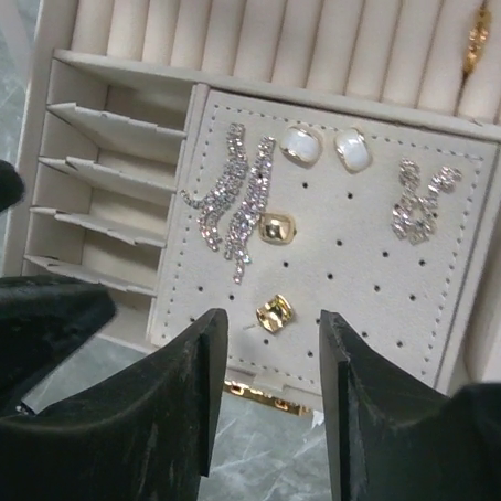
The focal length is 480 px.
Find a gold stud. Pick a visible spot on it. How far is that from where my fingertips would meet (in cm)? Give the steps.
Where the fingertips would meet: at (272, 322), depth ≈ 14.9 cm
Gold stud: at (274, 315), depth ≈ 16.8 cm
Ahead = object depth - fingertip depth = 16.8 - 14.9 = 1.9 cm
Right of the fingertips ≈ 0.0 cm
Down from the fingertips ≈ 0.0 cm
Total distance = sqrt(ahead^2 + right^2 + down^2) = sqrt(1.9^2 + 0.0^2 + 0.0^2) = 1.9 cm
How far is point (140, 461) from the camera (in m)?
0.067
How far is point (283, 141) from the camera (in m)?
0.162
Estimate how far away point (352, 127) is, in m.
0.161
